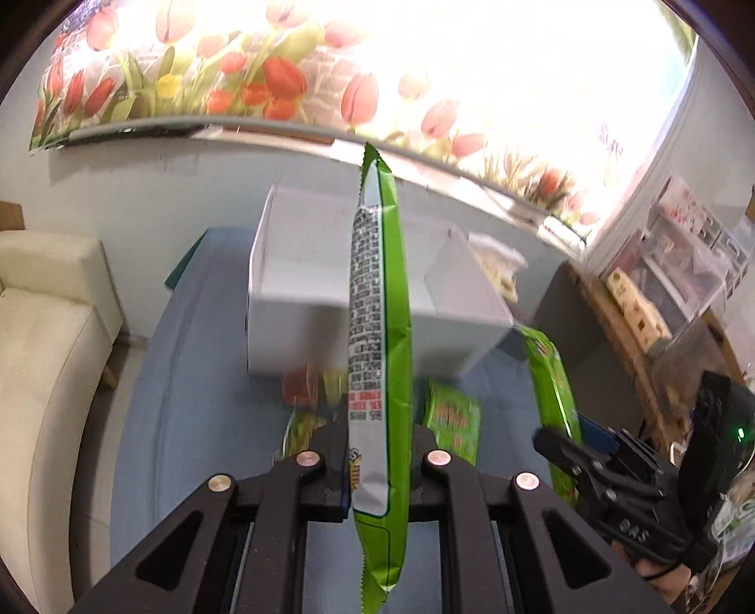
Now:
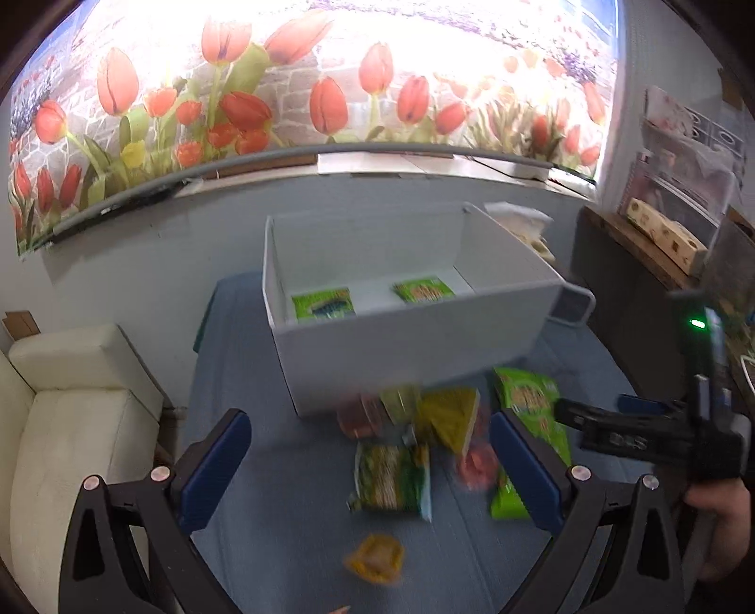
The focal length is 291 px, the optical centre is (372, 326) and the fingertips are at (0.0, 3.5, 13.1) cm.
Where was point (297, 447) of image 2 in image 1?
[239, 398]
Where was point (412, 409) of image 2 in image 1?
[346, 393]
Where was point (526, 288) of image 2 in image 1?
[477, 320]
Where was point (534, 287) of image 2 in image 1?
[485, 321]
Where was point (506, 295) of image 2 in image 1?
[456, 321]
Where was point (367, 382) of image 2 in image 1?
[316, 359]
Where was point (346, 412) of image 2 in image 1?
[290, 379]
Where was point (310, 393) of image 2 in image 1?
[265, 354]
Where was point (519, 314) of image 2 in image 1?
[465, 339]
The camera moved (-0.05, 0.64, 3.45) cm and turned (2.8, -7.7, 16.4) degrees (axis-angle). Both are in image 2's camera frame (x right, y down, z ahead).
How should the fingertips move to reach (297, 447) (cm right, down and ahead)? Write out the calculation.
Same point in image 1: (239, 398)
Lens distortion: too large to triangulate
Estimated depth ~ 24.3 cm
Right of the camera ~ -6.9 cm
Down from the camera ~ 11.1 cm
From the fingertips = (right, down, depth) - fingertips = (-6.9, 11.1, 24.3) - (0.0, 3.5, 13.1) = (-6.9, 7.6, 11.2) cm
Would the fingertips close on that exact spot? no
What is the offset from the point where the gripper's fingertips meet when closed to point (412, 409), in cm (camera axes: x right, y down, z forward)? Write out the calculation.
Same point in image 1: (346, 393)
Lens distortion: small
Without the rotation = (346, 393) rotated by (-2.8, 7.7, -16.4) degrees = (407, 407)
Parallax in x = 407 - 412 = -5 px, too small to triangulate
Estimated depth ~ 24.9 cm
Right of the camera ~ 3.5 cm
Down from the camera ~ 7.4 cm
From the fingertips = (right, down, depth) - fingertips = (3.5, 7.4, 24.9) - (0.0, 3.5, 13.1) = (3.5, 3.9, 11.8) cm
Would the fingertips close on that exact spot? no
